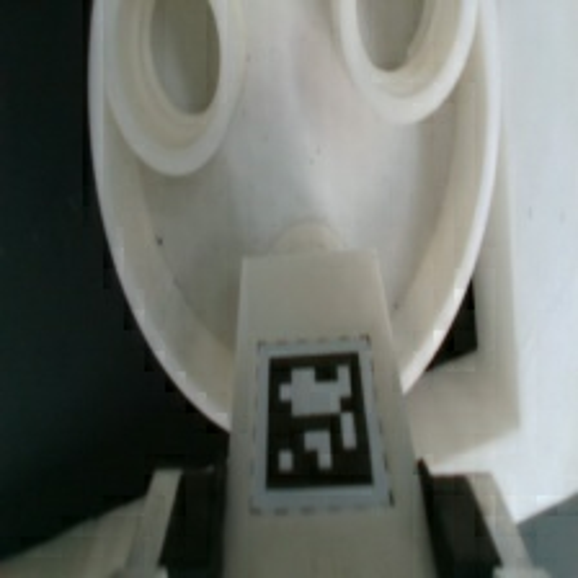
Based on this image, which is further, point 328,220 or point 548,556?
point 548,556

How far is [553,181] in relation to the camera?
0.11 metres

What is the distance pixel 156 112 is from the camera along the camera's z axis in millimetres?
101

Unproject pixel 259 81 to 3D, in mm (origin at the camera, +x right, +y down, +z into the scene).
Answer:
(-10, -32, 115)

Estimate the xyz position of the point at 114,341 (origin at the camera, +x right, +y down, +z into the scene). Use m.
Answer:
(-0.064, 0.012, 0.148)

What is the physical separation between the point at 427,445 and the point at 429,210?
0.155 feet

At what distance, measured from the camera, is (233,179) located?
0.361 ft

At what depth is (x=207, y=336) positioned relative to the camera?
0.12 metres

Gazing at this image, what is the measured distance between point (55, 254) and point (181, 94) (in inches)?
2.30

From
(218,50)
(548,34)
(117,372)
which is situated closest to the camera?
(548,34)

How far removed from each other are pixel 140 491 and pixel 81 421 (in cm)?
2.7

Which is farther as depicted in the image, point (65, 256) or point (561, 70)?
point (65, 256)

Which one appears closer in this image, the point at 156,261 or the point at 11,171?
the point at 156,261

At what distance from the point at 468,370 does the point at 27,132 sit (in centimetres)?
15.6

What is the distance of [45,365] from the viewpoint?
15.0 centimetres

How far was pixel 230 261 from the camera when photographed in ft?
0.37

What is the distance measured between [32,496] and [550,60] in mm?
195

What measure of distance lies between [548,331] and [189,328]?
0.10 m

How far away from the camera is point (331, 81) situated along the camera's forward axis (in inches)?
4.31

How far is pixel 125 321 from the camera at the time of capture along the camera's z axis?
0.15 m

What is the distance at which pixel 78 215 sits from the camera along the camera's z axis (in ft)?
0.45

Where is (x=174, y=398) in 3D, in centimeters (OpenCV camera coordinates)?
(-4.4, 2.4, 15.3)

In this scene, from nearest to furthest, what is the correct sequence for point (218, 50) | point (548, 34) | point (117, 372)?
point (548, 34), point (218, 50), point (117, 372)
